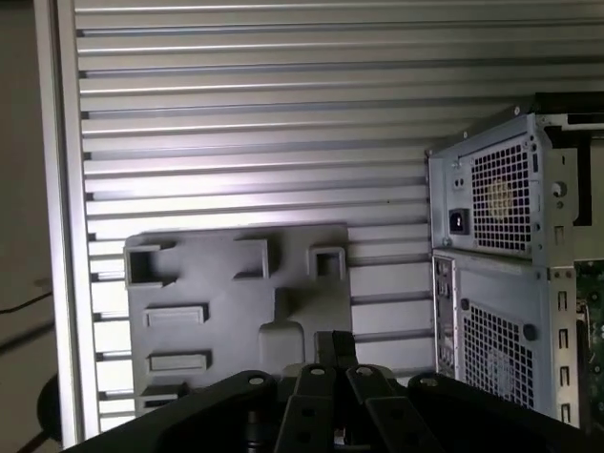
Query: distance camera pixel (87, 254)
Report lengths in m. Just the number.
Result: 0.37
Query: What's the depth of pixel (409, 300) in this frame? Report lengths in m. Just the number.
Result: 0.39
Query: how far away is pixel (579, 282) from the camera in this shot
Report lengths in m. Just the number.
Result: 0.38
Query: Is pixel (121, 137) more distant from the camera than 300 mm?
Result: Yes
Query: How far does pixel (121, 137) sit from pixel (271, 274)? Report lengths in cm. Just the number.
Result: 20
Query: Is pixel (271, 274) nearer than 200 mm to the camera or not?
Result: No
